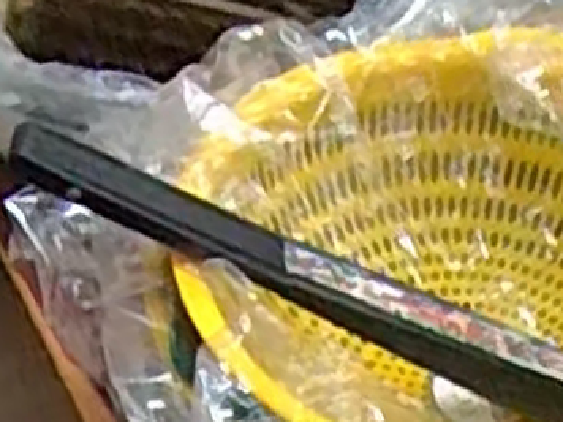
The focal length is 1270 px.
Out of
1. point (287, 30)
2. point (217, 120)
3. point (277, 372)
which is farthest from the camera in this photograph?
point (287, 30)

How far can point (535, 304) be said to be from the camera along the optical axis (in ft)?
1.975

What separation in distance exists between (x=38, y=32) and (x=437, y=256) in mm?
229

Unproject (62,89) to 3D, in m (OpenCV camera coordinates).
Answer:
(-0.102, -0.057, 0.612)

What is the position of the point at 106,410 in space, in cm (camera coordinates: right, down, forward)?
(-7.8, 8.9, 58.4)

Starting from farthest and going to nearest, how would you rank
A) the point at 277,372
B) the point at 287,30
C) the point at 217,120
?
the point at 287,30
the point at 217,120
the point at 277,372

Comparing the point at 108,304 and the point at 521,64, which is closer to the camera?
the point at 108,304

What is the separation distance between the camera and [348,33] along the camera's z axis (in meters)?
0.589

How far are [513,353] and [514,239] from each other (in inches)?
4.09

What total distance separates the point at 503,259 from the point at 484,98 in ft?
0.264

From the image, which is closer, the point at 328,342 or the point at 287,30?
the point at 328,342

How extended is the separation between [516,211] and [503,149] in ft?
0.104

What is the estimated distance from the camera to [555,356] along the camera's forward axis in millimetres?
532

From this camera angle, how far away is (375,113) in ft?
1.911

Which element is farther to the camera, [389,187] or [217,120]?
[389,187]

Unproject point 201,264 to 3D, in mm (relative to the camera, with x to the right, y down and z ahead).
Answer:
(-29, 20, 469)

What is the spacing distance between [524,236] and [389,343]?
0.133 meters

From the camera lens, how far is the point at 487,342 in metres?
0.513

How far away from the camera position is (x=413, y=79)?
22.71 inches

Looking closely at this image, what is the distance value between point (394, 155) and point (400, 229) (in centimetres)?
3.6

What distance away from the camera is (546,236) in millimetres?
603

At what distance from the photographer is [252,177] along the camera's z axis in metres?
0.528

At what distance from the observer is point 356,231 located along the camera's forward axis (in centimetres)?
58.7
